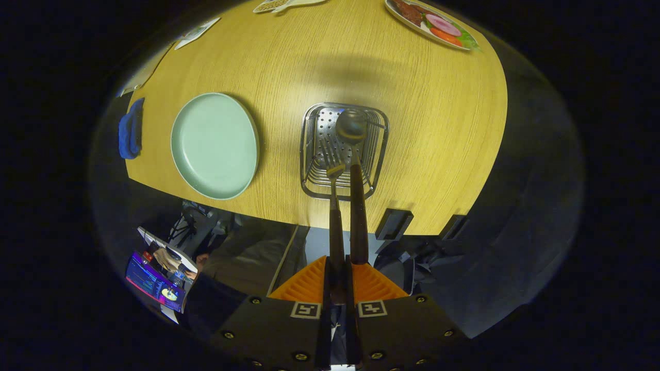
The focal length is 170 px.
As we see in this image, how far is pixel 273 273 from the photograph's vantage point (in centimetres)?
36.9

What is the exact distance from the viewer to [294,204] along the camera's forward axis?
29.5 centimetres

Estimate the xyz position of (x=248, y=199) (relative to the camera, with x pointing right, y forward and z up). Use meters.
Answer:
(-0.163, 0.295, -0.017)

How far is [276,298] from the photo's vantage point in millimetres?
76

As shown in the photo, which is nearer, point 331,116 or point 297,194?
point 331,116

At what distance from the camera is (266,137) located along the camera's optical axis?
238mm

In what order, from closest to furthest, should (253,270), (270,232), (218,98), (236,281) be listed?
(218,98) → (236,281) → (253,270) → (270,232)

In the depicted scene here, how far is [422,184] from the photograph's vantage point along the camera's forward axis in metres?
0.27

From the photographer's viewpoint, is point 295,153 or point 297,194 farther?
point 297,194

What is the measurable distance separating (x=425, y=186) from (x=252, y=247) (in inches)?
19.56

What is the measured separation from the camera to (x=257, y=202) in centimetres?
29.7

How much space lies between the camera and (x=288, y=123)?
0.741ft

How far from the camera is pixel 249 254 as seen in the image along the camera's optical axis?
415 millimetres

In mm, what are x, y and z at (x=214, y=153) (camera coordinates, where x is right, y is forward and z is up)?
(-216, 243, 81)

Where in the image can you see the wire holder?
(314, 149)

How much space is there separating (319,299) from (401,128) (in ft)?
0.84

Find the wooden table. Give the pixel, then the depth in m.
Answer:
(423, 128), 0.220 m

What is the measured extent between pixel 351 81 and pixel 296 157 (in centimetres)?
15.9

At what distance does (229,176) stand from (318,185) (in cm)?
16.7
